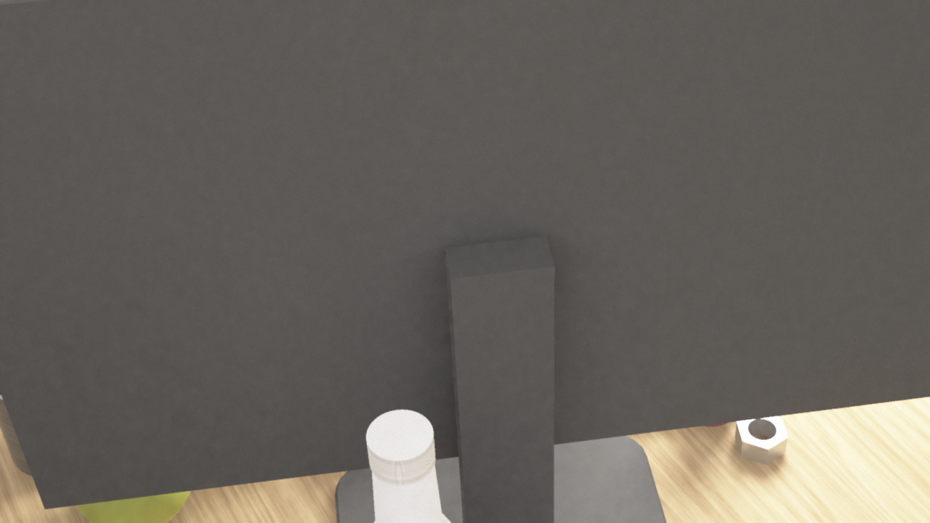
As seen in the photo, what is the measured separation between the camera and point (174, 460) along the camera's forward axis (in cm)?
83.9

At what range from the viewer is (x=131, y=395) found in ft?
2.62

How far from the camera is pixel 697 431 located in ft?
3.34

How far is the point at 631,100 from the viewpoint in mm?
708

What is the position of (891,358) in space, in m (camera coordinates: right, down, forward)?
(0.260, 0.059, 0.863)

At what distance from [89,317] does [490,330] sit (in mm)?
215

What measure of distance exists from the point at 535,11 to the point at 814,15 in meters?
0.14

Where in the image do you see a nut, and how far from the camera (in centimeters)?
[759, 447], 98.4 centimeters

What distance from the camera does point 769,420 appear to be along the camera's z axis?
3.284ft

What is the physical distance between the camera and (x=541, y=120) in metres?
0.71

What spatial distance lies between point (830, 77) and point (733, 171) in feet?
0.23

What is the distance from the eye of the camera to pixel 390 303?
2.554 feet

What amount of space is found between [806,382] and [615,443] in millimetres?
177

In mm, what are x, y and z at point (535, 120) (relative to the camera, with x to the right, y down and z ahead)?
(36, -70, 709)

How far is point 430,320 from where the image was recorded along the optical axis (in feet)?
2.59

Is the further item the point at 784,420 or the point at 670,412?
the point at 784,420

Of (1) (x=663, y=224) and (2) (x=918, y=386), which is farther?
(2) (x=918, y=386)

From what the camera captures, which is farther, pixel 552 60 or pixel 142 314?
pixel 142 314
